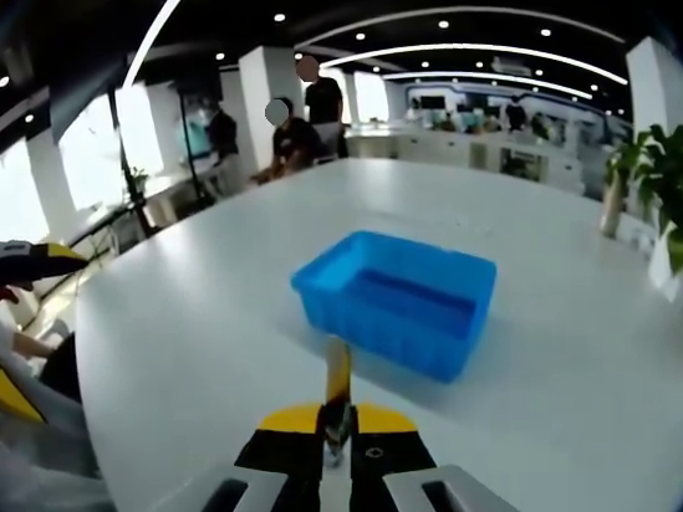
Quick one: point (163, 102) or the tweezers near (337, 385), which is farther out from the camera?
point (163, 102)
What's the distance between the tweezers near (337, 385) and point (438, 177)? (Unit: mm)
around 791mm
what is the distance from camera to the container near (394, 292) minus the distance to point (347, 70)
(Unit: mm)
around -4248mm
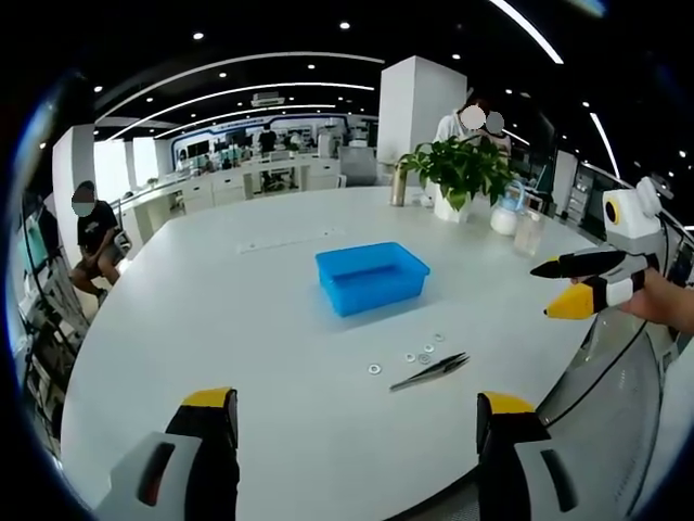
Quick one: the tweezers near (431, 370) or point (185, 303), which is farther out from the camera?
point (185, 303)
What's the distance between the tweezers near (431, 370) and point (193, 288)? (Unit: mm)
around 466mm
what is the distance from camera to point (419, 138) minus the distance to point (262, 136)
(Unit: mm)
around -1499mm
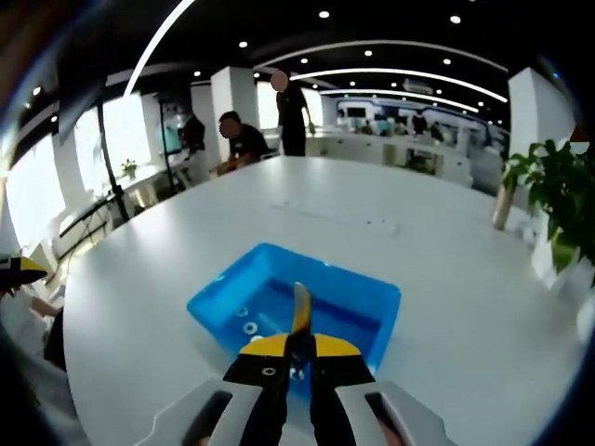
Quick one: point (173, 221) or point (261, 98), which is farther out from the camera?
point (261, 98)
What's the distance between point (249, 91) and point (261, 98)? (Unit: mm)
around 963mm
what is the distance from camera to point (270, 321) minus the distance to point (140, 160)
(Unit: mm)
around -2495mm
